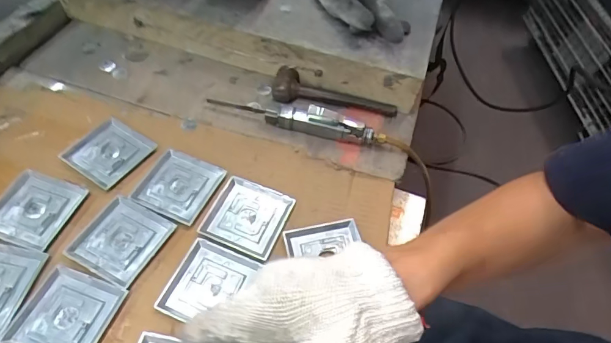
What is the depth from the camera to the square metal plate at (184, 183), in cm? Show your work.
Opposite edges: (197, 158), (158, 213)
Actual span across the view ~ 8.6 cm
Span in the image = sqrt((197 - 158)**2 + (213 - 158)**2) = 67 px
Focal length ~ 410 px
Distance = focal length * actual span / span in the image = 410 * 8.6 / 67 = 52.6 cm
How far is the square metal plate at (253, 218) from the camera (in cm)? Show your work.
Opposite edges: (214, 201), (281, 231)
Actual span across the view ~ 9.1 cm
Span in the image = sqrt((281 - 214)**2 + (231 - 201)**2) = 73 px
Distance = focal length * actual span / span in the image = 410 * 9.1 / 73 = 51.1 cm
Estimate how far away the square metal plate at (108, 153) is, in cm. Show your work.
Opposite edges: (59, 157), (156, 144)
Actual span across the view ~ 13.4 cm
Span in the image = sqrt((156 - 59)**2 + (157 - 144)**2) = 98 px
Distance = focal length * actual span / span in the image = 410 * 13.4 / 98 = 56.1 cm
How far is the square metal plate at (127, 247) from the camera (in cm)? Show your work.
Opposite edges: (145, 208), (93, 272)
Actual span across the view ~ 9.8 cm
Span in the image = sqrt((145 - 93)**2 + (272 - 208)**2) = 82 px
Distance = focal length * actual span / span in the image = 410 * 9.8 / 82 = 49.0 cm
